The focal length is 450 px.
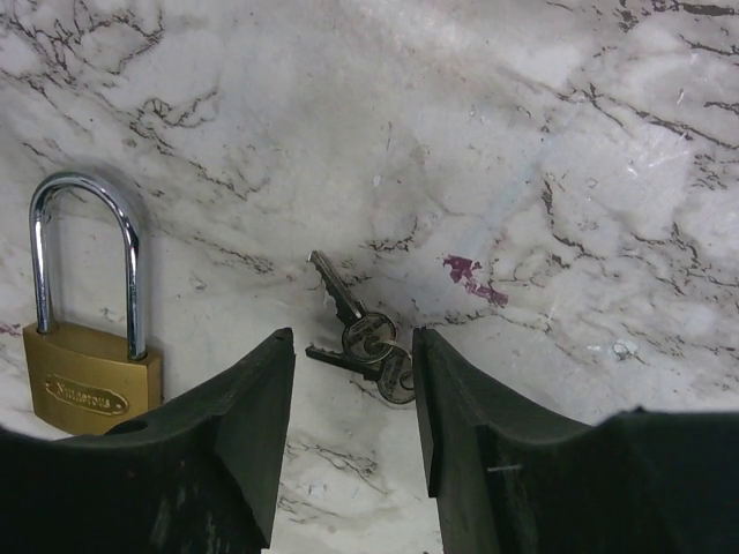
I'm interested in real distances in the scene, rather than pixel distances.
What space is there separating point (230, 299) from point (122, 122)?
0.072m

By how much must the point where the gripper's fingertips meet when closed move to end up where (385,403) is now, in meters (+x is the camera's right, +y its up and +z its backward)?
(0.011, -0.028, -0.027)

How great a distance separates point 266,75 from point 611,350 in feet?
0.471

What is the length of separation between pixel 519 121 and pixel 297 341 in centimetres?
10.8

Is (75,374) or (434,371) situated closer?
(434,371)

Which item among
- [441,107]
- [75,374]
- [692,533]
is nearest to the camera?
[692,533]

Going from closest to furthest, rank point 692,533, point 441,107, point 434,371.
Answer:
point 692,533, point 434,371, point 441,107

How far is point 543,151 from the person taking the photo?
0.437 feet

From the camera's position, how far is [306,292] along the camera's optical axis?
165 mm

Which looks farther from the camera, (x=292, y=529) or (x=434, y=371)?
(x=292, y=529)

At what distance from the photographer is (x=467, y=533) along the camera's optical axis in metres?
0.071

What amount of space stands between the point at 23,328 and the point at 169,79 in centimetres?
12.0

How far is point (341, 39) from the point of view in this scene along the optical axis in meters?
0.132

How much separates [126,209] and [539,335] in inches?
5.88

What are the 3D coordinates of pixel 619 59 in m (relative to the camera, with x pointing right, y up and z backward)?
(0.067, 0.060, -0.121)

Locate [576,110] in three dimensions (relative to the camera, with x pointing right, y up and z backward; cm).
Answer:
(5.8, 4.8, -12.7)

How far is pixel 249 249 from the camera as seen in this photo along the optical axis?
0.163 meters

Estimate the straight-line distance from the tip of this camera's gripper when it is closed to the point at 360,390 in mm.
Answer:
36

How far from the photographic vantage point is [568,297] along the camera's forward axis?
147mm

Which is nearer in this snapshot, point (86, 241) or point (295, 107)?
point (295, 107)

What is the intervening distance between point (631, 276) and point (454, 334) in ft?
0.194

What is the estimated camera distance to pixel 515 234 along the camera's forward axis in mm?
143

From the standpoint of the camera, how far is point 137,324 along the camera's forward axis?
17.4cm

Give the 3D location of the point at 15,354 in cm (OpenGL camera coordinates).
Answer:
(-16.4, -3.4, -20.5)

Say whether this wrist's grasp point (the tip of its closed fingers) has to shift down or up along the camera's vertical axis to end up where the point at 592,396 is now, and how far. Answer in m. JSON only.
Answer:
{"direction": "down", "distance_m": 0.022}

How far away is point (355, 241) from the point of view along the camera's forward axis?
0.154 meters

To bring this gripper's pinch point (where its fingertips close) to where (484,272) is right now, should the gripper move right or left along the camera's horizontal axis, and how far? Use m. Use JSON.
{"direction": "right", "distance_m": 0.043}
